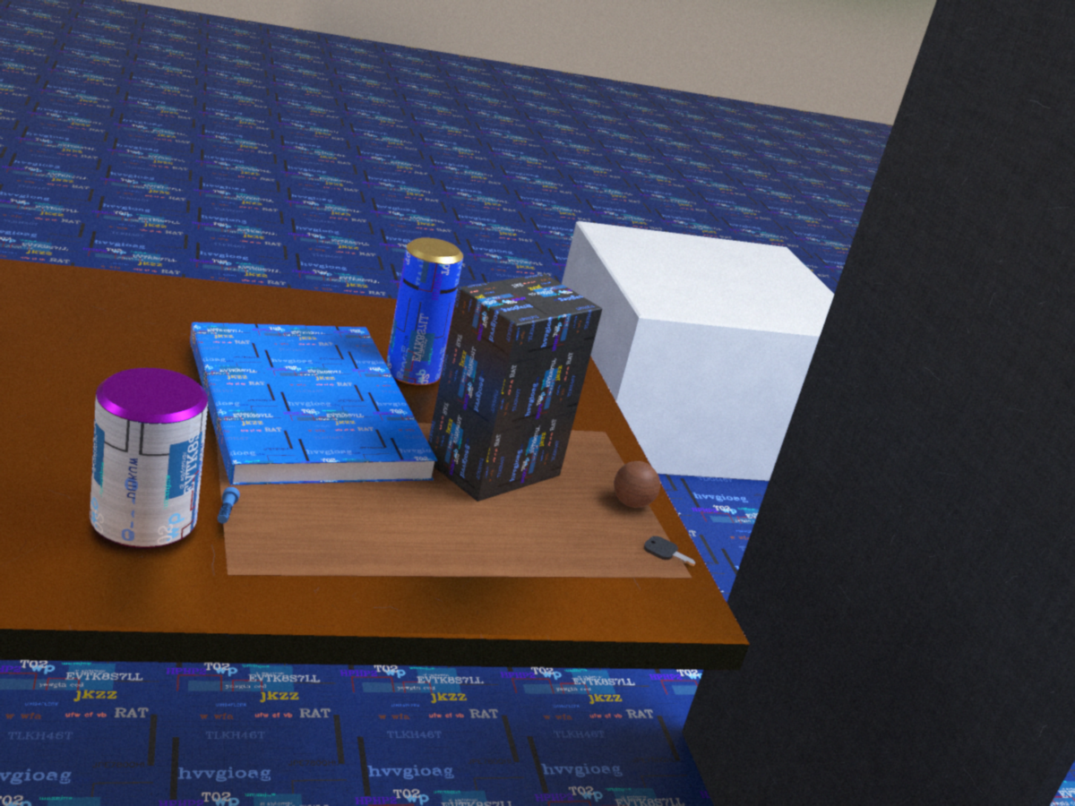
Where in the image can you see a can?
(147, 457)

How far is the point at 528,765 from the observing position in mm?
1671

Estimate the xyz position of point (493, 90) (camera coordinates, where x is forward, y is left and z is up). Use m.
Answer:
(4.953, 0.179, 1.265)

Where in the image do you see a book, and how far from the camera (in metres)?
(306,406), 1.052 metres

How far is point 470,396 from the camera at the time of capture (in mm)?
992

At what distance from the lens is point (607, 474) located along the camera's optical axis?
109.8 centimetres

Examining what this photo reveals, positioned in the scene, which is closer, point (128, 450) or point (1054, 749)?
point (128, 450)

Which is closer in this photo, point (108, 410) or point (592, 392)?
point (108, 410)

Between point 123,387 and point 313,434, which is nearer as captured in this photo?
point 123,387

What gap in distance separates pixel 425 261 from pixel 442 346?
0.09 meters

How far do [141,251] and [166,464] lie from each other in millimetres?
2186

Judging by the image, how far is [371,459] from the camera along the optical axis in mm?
997

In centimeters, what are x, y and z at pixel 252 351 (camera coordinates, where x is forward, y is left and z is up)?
(111.9, 26.0, 4.7)

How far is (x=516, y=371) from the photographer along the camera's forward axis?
964mm

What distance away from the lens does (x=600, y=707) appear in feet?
5.92

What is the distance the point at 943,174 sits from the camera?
4.199 feet

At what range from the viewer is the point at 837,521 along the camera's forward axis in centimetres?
142.9

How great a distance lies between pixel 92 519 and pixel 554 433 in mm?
375

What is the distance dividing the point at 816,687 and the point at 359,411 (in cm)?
69.7
